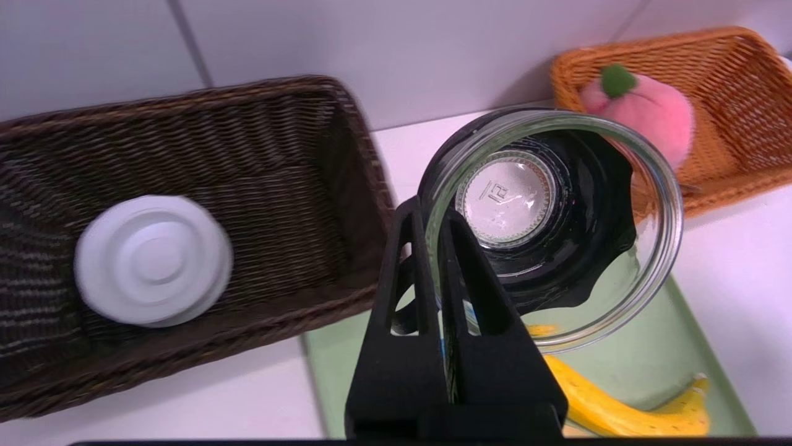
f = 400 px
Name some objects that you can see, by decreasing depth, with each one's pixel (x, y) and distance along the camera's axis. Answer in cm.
orange wicker basket: [739, 88], 48.8 cm
dark brown wicker basket: [291, 169], 40.5 cm
green cutting board: [649, 360], 39.5 cm
pink plush peach: [656, 110], 35.2 cm
yellow banana: [592, 409], 33.7 cm

